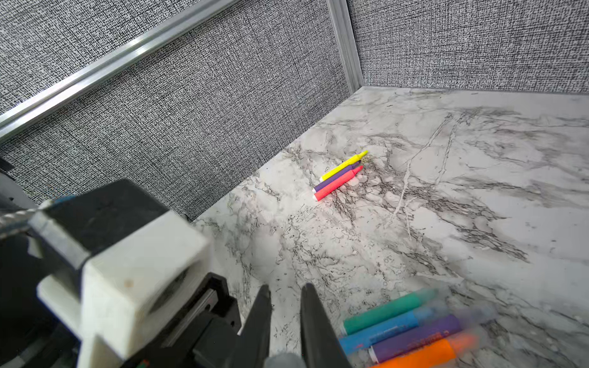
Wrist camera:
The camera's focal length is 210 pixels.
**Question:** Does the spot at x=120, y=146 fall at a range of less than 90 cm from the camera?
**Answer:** yes

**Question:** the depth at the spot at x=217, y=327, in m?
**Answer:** 0.116 m

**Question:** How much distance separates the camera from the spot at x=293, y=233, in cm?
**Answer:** 41.5 cm

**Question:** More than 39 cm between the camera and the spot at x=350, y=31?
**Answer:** yes

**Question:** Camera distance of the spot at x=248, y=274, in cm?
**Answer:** 39.3 cm

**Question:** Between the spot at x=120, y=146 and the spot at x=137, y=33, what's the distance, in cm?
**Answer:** 24.9 cm

